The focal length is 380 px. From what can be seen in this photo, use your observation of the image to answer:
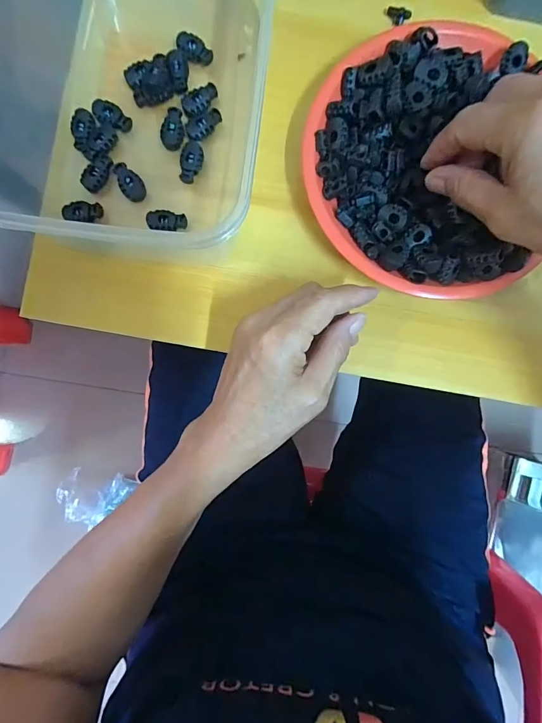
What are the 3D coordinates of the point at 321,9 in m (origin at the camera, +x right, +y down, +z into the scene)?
(0.040, -0.280, 0.301)

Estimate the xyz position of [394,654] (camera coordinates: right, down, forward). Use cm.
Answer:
(10.5, 24.9, 32.1)

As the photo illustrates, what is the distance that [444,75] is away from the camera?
0.839 feet

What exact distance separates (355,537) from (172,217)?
34.7cm

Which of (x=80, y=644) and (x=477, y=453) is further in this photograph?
(x=477, y=453)

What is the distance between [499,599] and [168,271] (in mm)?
456

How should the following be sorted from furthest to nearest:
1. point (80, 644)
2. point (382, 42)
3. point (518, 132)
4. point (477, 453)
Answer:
point (477, 453), point (382, 42), point (80, 644), point (518, 132)

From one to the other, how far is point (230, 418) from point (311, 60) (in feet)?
0.966

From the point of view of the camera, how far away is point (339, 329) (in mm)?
243

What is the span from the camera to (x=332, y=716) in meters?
0.202

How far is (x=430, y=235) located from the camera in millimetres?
267

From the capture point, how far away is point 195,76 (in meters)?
0.289

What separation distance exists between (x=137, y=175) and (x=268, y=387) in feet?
0.632

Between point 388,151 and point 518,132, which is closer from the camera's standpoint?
point 518,132

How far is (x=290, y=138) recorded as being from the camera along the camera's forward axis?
11.58 inches

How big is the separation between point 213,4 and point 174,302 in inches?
9.16

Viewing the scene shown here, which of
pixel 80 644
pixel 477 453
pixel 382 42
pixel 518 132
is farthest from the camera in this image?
pixel 477 453

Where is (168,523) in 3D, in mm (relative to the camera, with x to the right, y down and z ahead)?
(-66, 104, 242)

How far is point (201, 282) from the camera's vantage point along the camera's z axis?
293mm

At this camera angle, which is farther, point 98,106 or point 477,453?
point 477,453

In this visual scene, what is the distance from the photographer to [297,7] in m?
0.300

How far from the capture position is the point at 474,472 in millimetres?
437

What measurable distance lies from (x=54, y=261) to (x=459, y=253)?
29.3 cm
